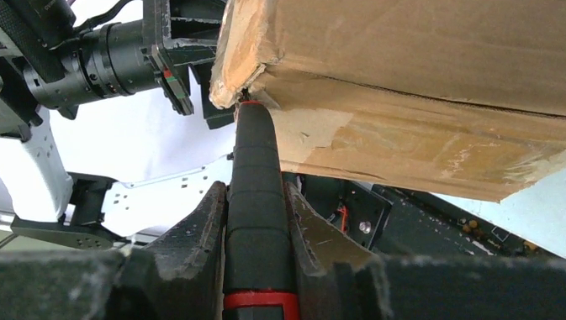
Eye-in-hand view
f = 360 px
Estimate depth: pixel [295, 97]. I need it in inches.
=> 7.2 in
Estimate depth: pixel [47, 225]. I need it in inches.
=> 17.3 in
Estimate depth: pixel [243, 278]. I need it in inches.
=> 3.6 in
